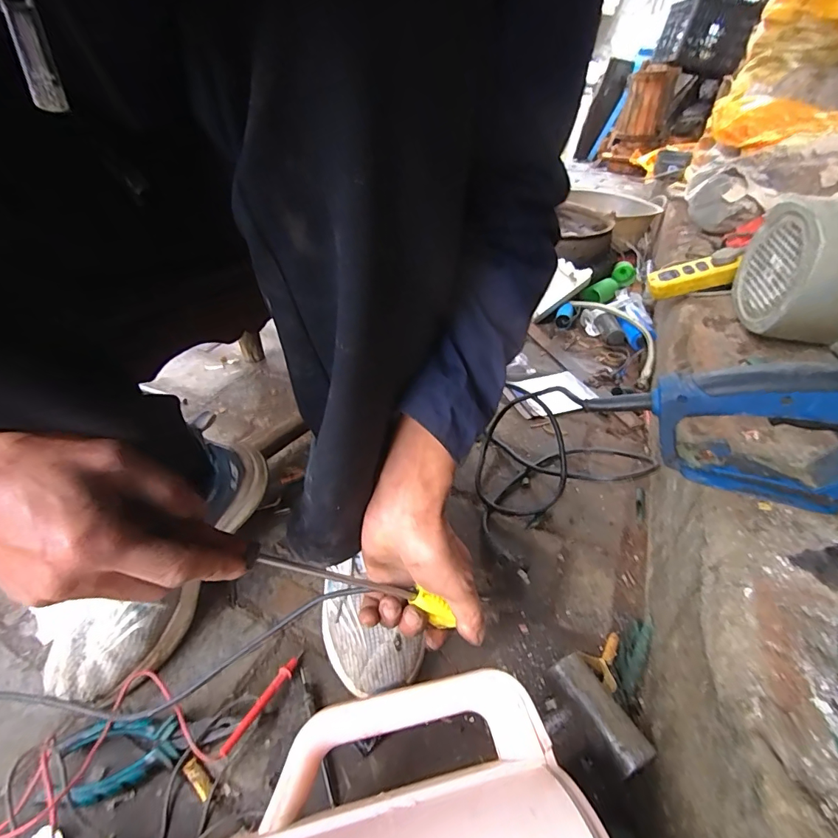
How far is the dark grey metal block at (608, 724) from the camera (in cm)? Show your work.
Opposite edges: (556, 663), (639, 770)
True size: about 11.7 cm
Size in pixels = sqrt((639 - 556)^2 + (770 - 663)^2) = 135 px
Focal length: about 450 px
Distance from the camera = focal length * true size / size in pixels = 450 * 11.7 / 135 = 39.0 cm
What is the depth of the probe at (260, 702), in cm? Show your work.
Opposite edges: (299, 655), (219, 759)
True size: about 11.4 cm
Size in pixels = sqrt((299 - 219)^2 + (759 - 655)^2) = 131 px
Distance from the camera = focal length * true size / size in pixels = 450 * 11.4 / 131 = 39.2 cm
